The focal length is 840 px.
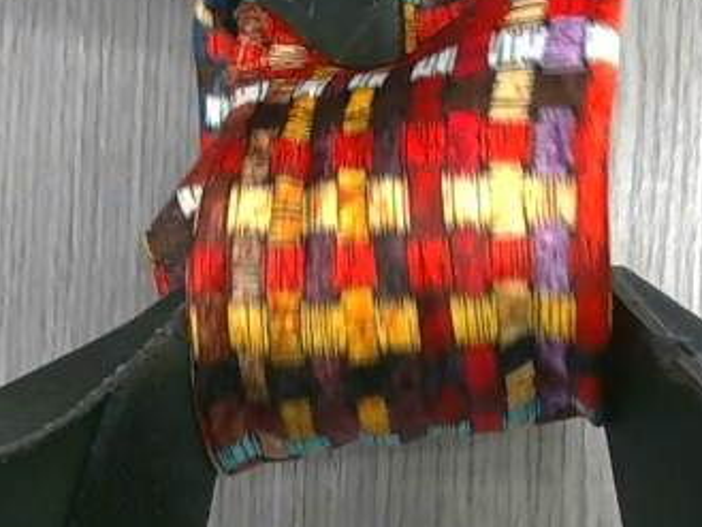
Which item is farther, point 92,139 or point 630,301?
point 92,139

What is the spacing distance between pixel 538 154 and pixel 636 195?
6.0cm

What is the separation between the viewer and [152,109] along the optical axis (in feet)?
0.560

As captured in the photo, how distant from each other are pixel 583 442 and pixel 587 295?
63 millimetres

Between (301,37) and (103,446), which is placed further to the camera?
(301,37)

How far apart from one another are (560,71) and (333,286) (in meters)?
0.044

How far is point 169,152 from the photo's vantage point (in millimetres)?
171

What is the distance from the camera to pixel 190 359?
0.399 feet

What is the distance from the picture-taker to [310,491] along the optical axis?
0.171 m

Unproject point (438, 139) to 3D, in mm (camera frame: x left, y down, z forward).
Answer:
(-12, -17, 116)

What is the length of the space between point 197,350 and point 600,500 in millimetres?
90

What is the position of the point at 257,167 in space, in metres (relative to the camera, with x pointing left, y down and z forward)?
(0.014, -0.014, 0.126)

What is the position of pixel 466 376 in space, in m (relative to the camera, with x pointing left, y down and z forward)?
(-0.016, 0.016, 0.118)

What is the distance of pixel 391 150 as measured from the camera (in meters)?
0.118

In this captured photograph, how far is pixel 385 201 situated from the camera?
4.60 inches

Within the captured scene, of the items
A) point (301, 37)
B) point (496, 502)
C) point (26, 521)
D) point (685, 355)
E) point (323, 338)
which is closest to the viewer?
point (26, 521)

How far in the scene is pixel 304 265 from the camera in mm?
119

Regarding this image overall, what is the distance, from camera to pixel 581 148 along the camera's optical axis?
111mm

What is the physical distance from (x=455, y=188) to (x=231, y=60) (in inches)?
2.23

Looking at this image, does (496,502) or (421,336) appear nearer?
(421,336)

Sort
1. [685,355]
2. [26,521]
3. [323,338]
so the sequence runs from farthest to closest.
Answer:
[323,338] > [685,355] > [26,521]

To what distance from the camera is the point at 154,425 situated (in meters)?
0.105
